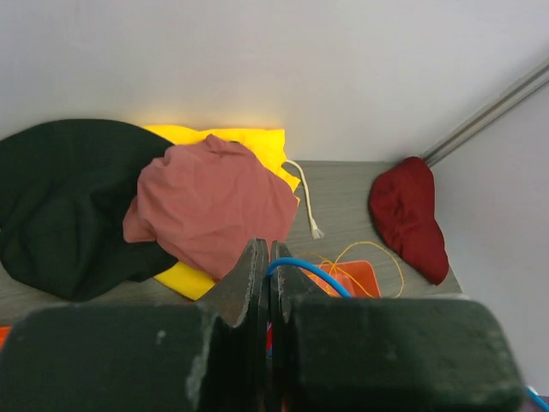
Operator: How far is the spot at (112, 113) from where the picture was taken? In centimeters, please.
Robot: 41.4 cm from the camera.
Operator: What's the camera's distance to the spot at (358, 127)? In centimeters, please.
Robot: That's 60.1 cm.
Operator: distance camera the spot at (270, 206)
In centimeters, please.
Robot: About 47.0 cm.
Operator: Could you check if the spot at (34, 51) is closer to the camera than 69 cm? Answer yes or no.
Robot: yes
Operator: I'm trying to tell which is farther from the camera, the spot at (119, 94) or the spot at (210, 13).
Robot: The spot at (119, 94).
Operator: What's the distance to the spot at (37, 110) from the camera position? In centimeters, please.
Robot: Its depth is about 37.8 cm.
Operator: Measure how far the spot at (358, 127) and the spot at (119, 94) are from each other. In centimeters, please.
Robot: Straight line: 39.1 cm.
